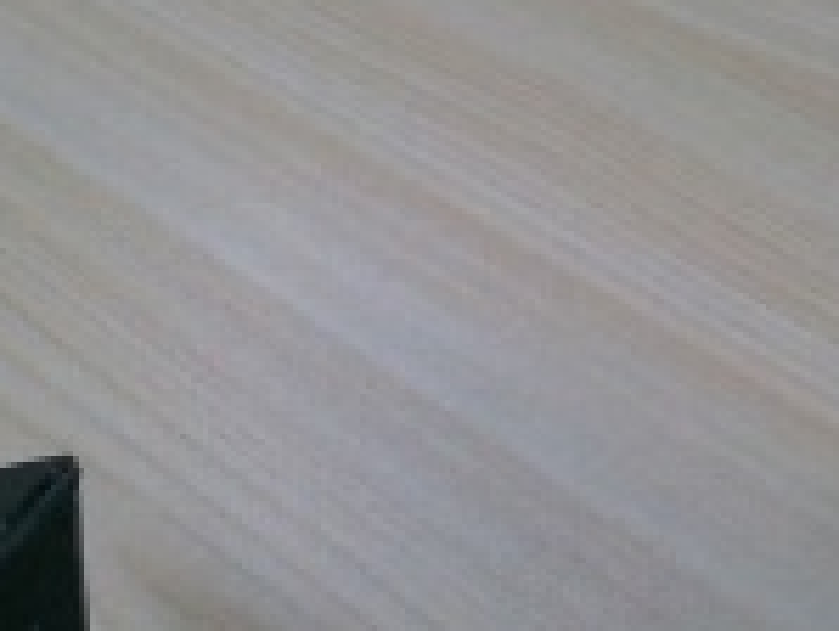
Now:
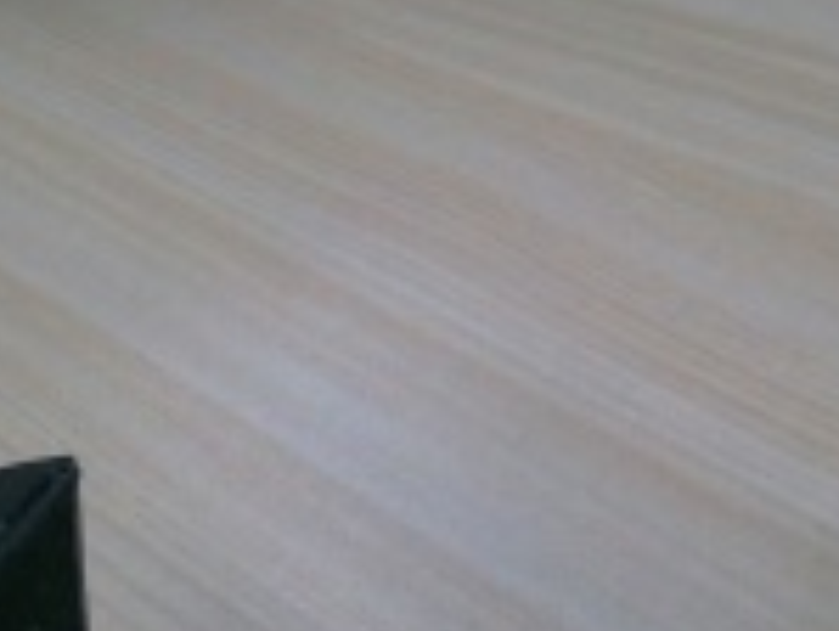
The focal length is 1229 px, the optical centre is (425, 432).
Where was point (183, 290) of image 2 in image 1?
[252, 186]
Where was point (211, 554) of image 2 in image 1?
[291, 473]
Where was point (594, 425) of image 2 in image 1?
[703, 351]
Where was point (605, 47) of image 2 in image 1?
out of view
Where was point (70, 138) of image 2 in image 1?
[125, 17]
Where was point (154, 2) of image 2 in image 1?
out of view
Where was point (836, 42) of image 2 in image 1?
out of view
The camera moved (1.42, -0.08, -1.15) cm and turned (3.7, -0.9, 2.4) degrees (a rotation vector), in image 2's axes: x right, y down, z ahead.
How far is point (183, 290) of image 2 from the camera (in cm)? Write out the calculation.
In image 1: (252, 186)
Lens distortion: small
Corrected for the turn = (252, 186) rotated by (-3.7, 0.9, -2.4) degrees = (265, 275)
Disparity in x = 265 - 183 = 82 px
Pixels from centre = 265 - 425 = -160 px
Depth = (focal length * move right - pixels from centre * move ahead) / disparity = (1229 * 1.42 - (-160) * (-1.15)) / 82 = (1745.18 - 184) / 82 = 1561.18 / 82 = 19.0 cm
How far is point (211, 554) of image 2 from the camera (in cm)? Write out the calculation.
In image 1: (291, 473)
Lens distortion: small
Corrected for the turn = (291, 473) rotated by (-3.7, 0.9, -2.4) degrees = (313, 558)
Disparity in x = 313 - 211 = 102 px
Pixels from centre = 313 - 425 = -112 px
Depth = (focal length * move right - pixels from centre * move ahead) / disparity = (1229 * 1.42 - (-112) * (-1.15)) / 102 = (1745.18 - 128.8) / 102 = 1616.38 / 102 = 15.8 cm
